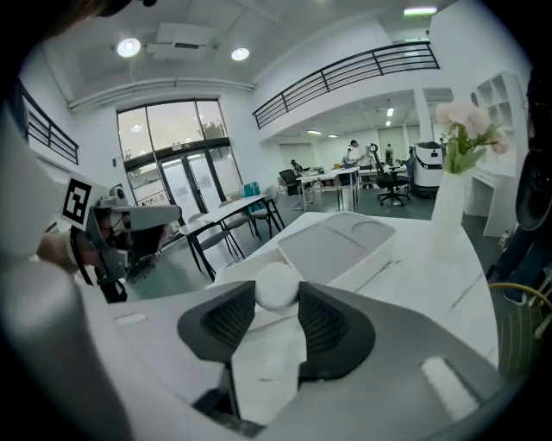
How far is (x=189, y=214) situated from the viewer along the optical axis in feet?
11.43

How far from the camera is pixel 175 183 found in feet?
10.24

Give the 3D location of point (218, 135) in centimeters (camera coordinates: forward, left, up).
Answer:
(378.7, 206.1, 282.9)

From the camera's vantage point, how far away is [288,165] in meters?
5.76

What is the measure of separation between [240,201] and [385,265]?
5.920ft

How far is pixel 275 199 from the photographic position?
2.01 m

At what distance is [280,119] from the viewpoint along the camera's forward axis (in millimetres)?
3661

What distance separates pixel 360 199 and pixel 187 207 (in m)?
4.63

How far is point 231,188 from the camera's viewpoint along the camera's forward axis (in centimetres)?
435.0

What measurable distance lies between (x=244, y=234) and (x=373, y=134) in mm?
6754

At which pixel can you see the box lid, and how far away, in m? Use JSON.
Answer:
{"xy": [333, 246], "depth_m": 0.270}

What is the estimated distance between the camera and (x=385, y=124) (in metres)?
3.89

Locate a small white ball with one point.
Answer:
(276, 286)

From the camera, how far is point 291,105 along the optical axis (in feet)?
10.98

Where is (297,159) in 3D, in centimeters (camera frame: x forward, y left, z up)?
(600.0, -93.9, 285.0)

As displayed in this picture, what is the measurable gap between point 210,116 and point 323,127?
4059mm

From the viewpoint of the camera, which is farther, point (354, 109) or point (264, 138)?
point (264, 138)

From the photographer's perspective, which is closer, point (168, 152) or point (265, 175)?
point (168, 152)

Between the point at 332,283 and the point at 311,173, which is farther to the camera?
the point at 311,173
